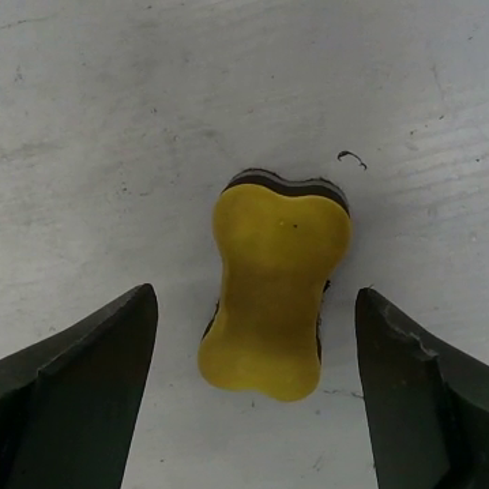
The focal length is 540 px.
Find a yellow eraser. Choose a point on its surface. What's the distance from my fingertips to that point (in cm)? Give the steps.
Where the fingertips would meet: pixel (254, 302), depth: about 14.9 cm
Yellow eraser: pixel (281, 230), depth: about 15.2 cm
Ahead = object depth - fingertip depth = 15.2 - 14.9 = 0.3 cm
Right of the fingertips: about 0.8 cm
Down from the fingertips: about -2.0 cm
Straight-line distance = sqrt(ahead^2 + right^2 + down^2) = sqrt(0.3^2 + 0.8^2 + (-2.0)^2) = 2.2 cm
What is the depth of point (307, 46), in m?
0.150
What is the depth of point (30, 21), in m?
0.153
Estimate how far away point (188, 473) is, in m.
0.217
